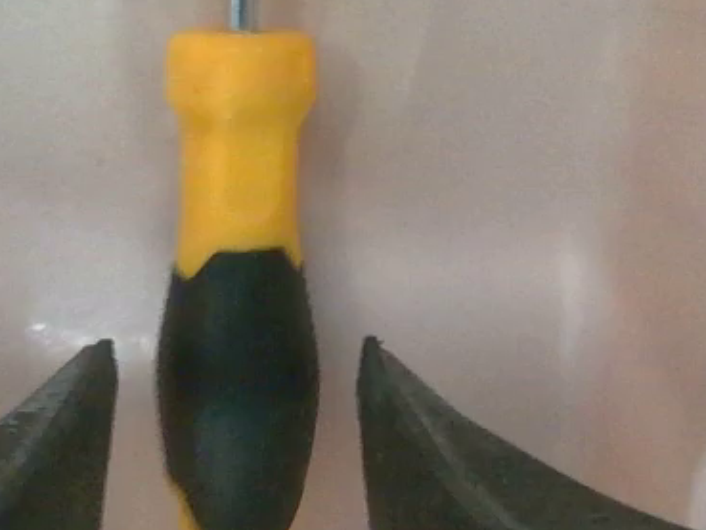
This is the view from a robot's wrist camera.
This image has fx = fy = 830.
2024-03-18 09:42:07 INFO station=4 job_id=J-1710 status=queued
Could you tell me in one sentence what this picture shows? A screwdriver with a yellow and black handle lies on a shiny pale pinkish surface, between two dark gripper fingers.
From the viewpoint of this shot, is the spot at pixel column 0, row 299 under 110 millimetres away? No.
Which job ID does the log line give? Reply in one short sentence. The job ID is J-1710.
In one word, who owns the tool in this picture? Unknown
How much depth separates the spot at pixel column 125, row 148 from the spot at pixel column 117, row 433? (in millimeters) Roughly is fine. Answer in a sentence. Seen from the camera, the spot at pixel column 117, row 433 lies further off than the spot at pixel column 125, row 148 by about 29 millimetres.
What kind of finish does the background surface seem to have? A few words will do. Smooth and shiny, with pale reflections
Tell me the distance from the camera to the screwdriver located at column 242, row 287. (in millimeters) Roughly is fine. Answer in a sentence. The screwdriver located at column 242, row 287 has a depth from the camera of 147 millimetres.
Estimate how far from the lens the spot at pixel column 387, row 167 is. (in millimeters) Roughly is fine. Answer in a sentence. The z-distance from the camera to the spot at pixel column 387, row 167 is 160 millimetres.
